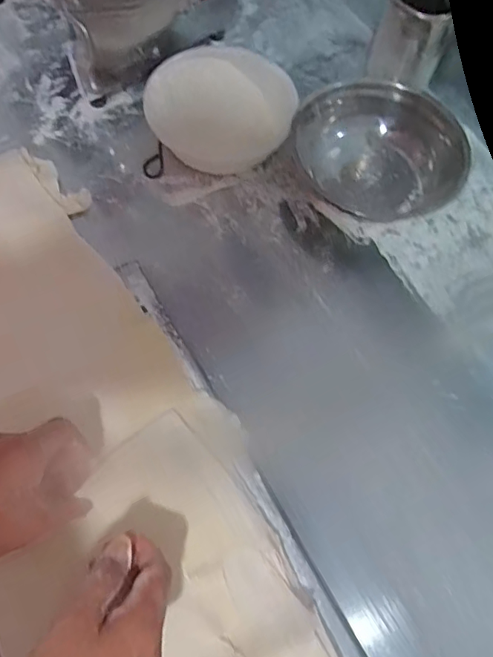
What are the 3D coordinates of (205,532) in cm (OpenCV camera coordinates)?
(-3.8, 18.8, 46.6)

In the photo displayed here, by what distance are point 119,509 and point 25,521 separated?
10.8 centimetres

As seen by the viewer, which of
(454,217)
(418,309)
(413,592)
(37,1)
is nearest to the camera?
(413,592)

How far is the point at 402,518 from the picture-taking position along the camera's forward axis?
56.3 cm

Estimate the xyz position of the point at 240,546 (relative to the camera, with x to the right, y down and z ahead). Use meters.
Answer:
(-0.006, 0.200, 0.462)

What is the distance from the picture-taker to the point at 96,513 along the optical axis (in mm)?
455

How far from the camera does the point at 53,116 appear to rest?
710 millimetres

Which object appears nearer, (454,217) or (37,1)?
(454,217)

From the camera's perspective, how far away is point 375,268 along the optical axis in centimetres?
63.4

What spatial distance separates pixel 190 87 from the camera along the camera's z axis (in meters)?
0.672

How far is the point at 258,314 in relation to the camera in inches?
23.71

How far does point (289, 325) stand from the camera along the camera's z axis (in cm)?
59.6

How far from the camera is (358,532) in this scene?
0.569 meters

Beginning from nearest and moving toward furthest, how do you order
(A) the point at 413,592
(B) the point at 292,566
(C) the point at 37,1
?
1. (B) the point at 292,566
2. (A) the point at 413,592
3. (C) the point at 37,1

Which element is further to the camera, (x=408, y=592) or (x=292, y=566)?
(x=408, y=592)

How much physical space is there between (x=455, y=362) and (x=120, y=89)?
1.907 ft

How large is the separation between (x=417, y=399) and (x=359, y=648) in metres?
0.259

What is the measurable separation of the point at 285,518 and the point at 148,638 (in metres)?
0.191

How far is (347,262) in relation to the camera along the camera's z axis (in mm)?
636

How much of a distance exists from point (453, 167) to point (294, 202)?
0.662 ft

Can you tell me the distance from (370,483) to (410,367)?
0.141m

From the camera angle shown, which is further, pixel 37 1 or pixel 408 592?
pixel 37 1

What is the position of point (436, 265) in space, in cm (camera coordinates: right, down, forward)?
(24.2, -8.0, 64.3)
